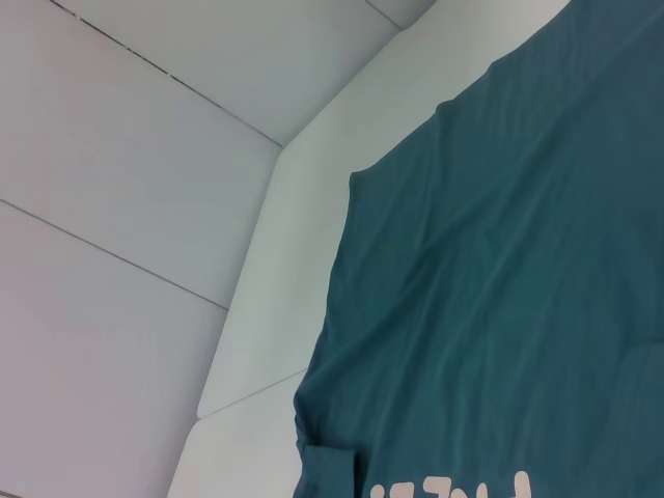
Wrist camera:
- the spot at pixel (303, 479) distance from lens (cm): 59.6
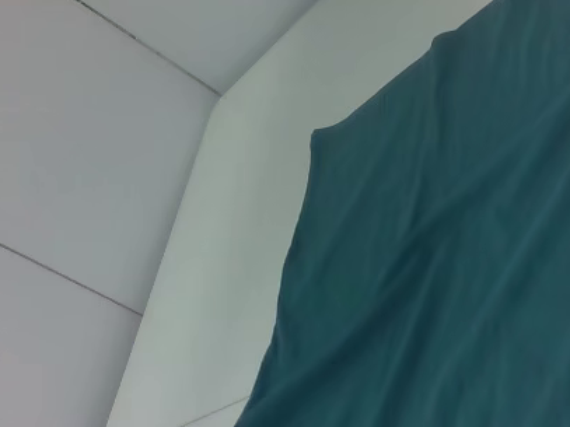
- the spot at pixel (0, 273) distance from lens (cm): 102.7
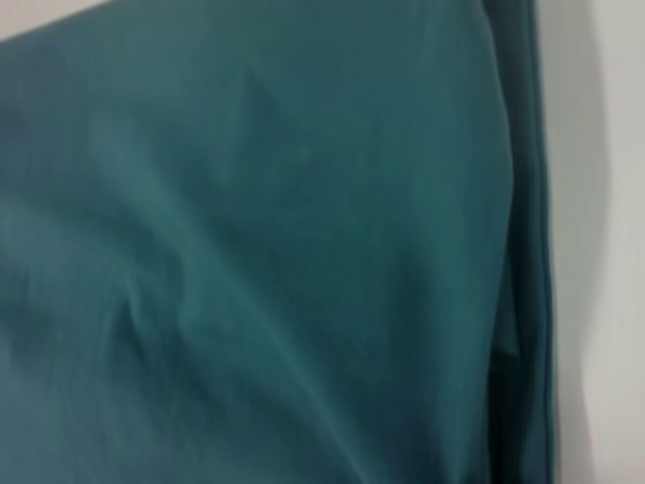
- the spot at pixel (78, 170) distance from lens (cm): 32.2
